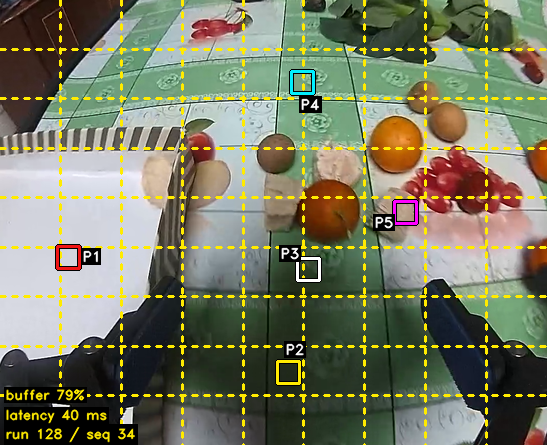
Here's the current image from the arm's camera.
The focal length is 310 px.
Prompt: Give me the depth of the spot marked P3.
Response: roughly 0.160 meters

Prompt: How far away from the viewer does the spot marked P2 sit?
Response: roughly 0.136 meters

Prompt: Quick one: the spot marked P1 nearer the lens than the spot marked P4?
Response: yes

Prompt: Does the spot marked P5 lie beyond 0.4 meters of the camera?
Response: no

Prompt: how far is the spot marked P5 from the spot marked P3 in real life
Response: roughly 0.057 meters

